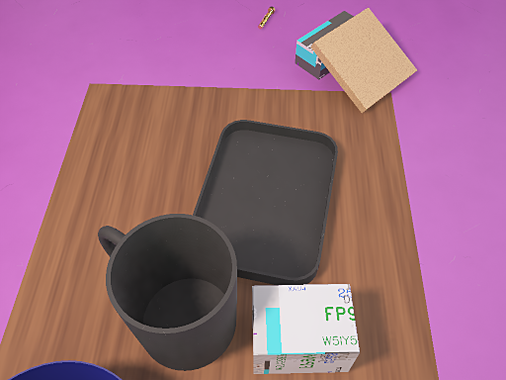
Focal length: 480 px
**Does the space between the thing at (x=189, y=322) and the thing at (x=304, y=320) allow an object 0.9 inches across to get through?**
nope

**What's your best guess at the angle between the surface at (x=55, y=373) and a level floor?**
87°

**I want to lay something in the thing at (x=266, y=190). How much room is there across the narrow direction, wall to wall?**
4.5 inches

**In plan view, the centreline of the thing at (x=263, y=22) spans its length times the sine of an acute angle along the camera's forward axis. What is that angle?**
66°

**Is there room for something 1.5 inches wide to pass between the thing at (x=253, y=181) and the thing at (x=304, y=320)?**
nope

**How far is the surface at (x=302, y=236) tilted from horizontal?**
0°

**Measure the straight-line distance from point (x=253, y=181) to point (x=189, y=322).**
6.0 inches

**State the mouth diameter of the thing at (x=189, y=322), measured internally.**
3.2 inches

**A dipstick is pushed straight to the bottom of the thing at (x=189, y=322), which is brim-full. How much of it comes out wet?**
3.8 inches

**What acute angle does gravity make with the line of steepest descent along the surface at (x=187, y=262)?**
2°

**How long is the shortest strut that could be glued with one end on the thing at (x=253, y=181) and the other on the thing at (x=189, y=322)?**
0.3 inches

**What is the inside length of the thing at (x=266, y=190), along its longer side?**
6.5 inches

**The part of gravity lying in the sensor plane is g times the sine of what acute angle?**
35°

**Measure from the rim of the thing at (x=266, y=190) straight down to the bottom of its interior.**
0.5 inches

